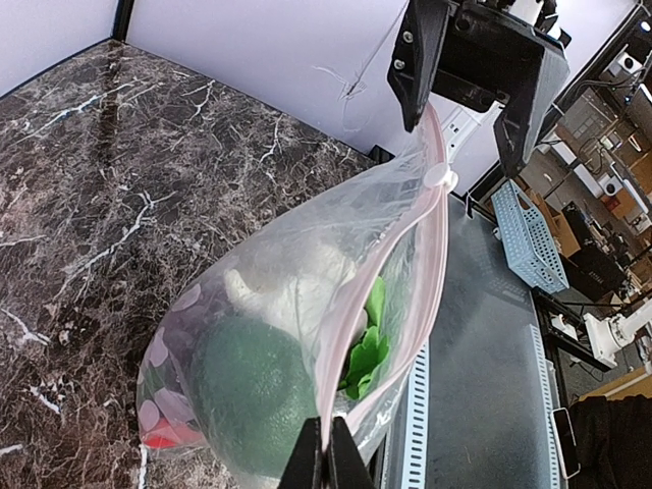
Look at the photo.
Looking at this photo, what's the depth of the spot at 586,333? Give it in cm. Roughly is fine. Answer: approx. 78 centimeters
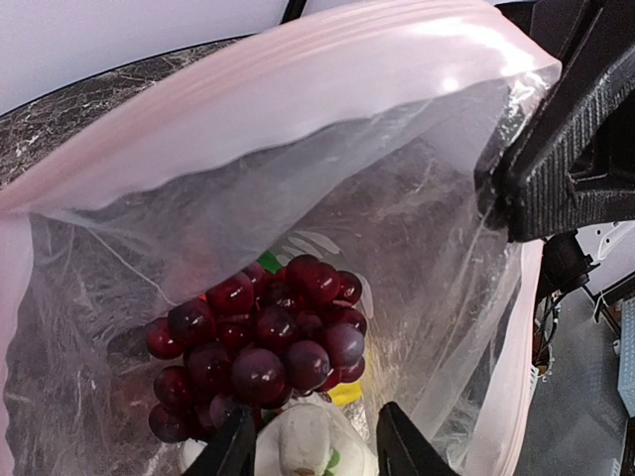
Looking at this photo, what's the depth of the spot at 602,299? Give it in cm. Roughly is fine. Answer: approx. 58 centimeters
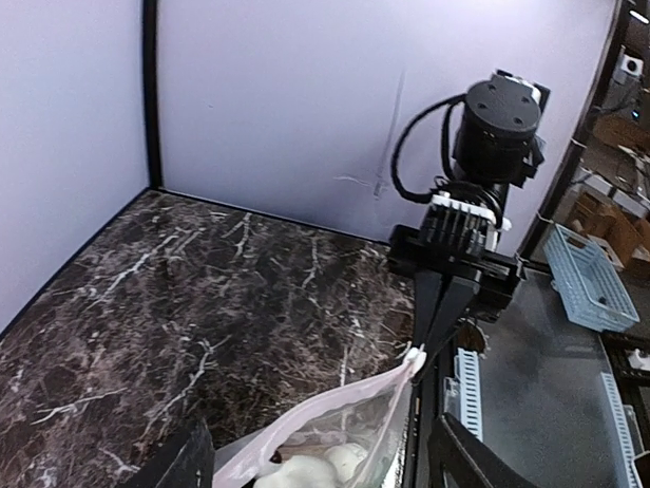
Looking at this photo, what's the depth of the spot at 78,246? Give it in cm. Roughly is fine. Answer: approx. 68 centimeters
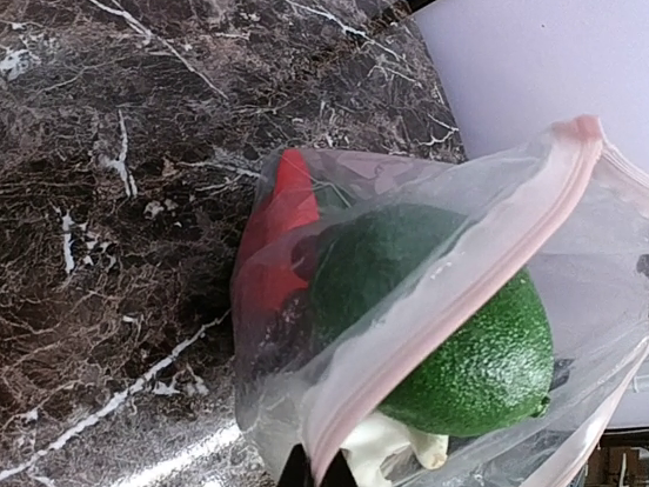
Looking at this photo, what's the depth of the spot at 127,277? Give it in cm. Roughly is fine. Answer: approx. 25 centimeters
